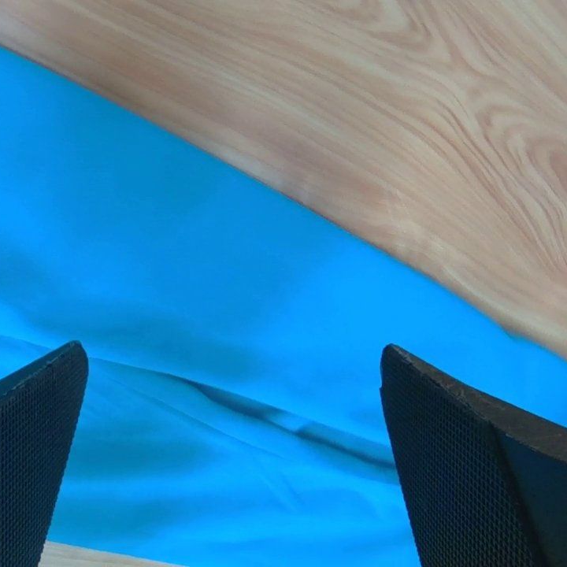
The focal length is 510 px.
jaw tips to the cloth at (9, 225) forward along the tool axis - 7 cm
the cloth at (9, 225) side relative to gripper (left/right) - left
